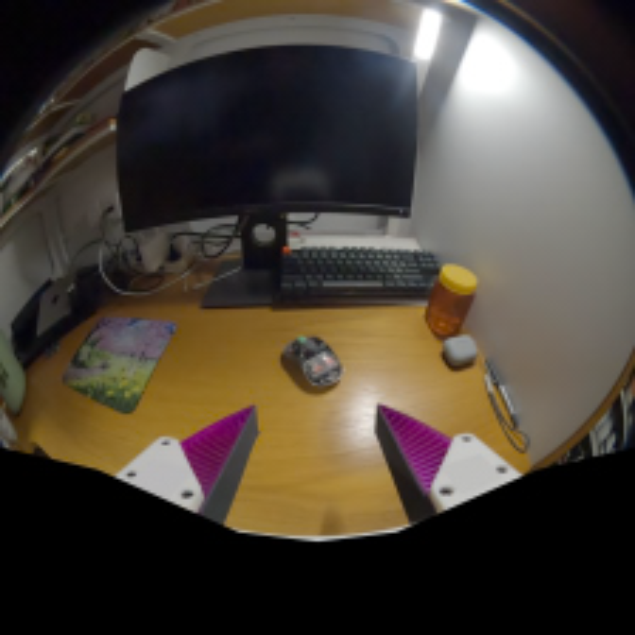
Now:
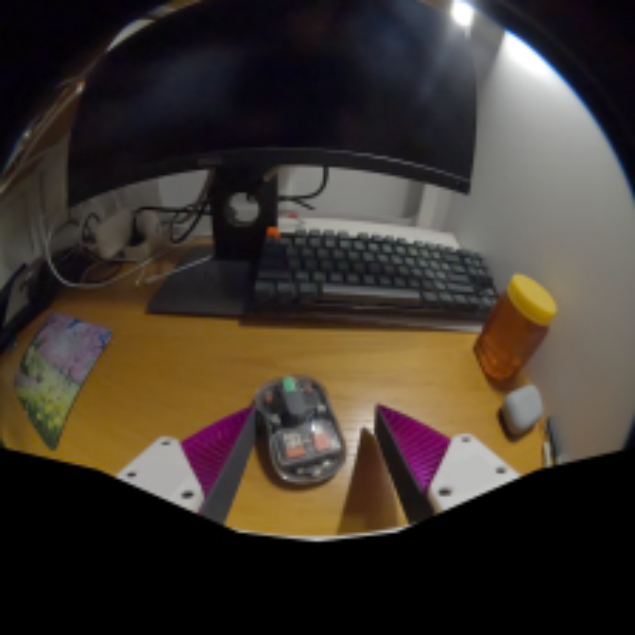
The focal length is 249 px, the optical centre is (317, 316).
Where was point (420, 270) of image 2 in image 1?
[384, 268]
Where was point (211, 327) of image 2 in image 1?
[253, 313]
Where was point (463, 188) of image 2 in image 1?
[406, 214]
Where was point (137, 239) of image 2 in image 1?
[175, 256]
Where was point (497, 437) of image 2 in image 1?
[442, 370]
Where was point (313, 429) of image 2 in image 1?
[324, 358]
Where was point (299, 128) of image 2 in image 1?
[303, 190]
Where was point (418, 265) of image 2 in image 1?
[382, 265]
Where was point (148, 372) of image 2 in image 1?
[216, 343]
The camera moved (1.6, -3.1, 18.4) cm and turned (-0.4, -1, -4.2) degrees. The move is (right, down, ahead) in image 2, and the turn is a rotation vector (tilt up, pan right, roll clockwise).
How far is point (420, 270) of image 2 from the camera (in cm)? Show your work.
Match in image 1: (384, 268)
Lens distortion: too large to triangulate
Estimated depth ~ 31.3 cm
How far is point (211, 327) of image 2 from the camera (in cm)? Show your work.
Match in image 1: (253, 313)
Lens distortion: too large to triangulate
Estimated depth ~ 28.4 cm
